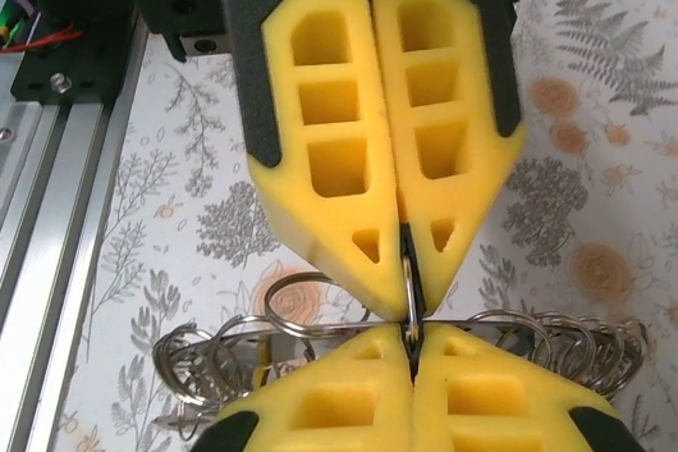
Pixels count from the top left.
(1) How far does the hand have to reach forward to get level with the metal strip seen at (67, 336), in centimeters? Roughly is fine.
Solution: Around 14 centimeters to go.
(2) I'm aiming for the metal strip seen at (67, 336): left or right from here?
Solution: left
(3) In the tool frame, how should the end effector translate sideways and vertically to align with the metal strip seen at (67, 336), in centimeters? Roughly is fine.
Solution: It's 19 centimeters left and 13 centimeters down in the gripper's frame.
